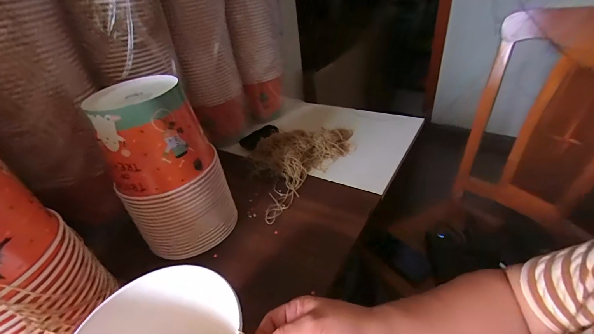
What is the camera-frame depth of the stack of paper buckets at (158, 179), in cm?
47.8
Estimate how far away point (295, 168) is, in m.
0.68
